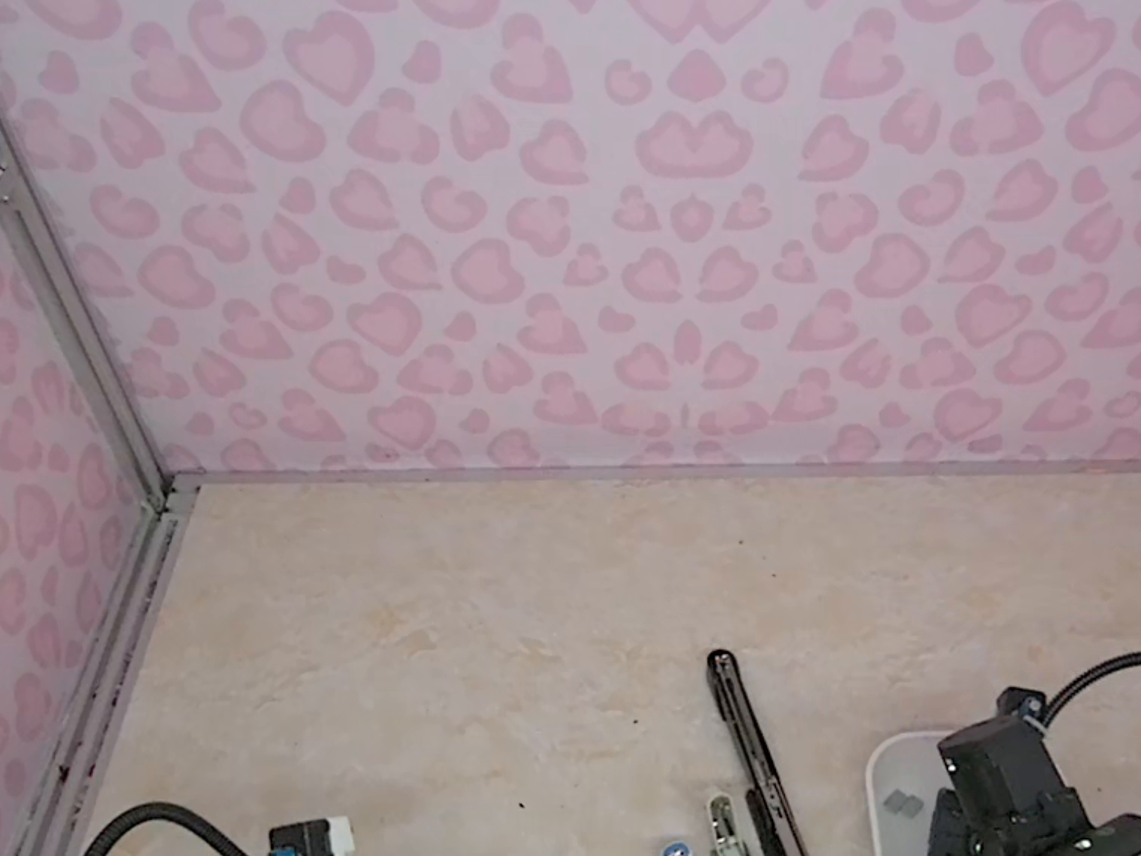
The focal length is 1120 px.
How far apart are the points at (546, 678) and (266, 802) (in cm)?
27.3
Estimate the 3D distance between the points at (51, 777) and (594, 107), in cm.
79.1
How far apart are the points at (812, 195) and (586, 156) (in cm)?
20.8
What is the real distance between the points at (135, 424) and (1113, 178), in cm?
100.1
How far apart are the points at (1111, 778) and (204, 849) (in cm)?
75.6
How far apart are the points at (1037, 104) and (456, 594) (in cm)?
69.8
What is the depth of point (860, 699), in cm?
104.5
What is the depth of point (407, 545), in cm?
118.4
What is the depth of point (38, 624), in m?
1.063
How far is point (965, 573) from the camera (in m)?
1.149
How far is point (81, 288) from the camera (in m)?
1.077
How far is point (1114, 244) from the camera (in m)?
1.055
